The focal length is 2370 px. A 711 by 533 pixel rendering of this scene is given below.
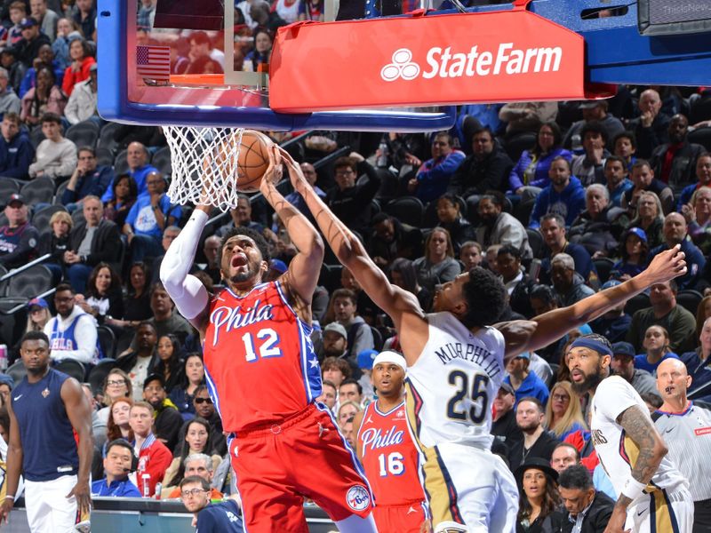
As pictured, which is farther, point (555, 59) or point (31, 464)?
point (31, 464)

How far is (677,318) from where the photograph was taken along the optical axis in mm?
18237

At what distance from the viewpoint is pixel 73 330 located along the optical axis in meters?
22.6

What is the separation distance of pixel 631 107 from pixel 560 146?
1.71 m

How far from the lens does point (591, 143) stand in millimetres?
22554

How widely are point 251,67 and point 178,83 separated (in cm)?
47

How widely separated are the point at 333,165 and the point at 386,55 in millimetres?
15460

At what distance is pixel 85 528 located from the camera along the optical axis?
16491 mm

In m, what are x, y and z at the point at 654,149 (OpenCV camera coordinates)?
(2.90, -1.13, 22.99)

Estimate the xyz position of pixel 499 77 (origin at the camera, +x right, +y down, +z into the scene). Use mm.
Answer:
(587, -768, 9633)

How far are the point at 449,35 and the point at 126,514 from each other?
7.39 meters

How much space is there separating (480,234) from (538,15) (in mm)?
12917

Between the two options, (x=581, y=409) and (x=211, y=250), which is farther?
(x=211, y=250)

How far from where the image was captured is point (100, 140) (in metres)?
30.3

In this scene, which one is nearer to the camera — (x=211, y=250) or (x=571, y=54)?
(x=571, y=54)

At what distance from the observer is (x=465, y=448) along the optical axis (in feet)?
34.1

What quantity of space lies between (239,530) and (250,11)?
147 inches

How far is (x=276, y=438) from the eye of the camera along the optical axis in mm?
11121

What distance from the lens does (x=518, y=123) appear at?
83.7 feet

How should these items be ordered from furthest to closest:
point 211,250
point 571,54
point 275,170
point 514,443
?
point 211,250
point 514,443
point 275,170
point 571,54

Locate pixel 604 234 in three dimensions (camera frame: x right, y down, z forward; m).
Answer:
(2.22, -0.28, 21.10)

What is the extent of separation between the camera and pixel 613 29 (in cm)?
909

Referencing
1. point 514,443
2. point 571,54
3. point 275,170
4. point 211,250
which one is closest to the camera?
point 571,54
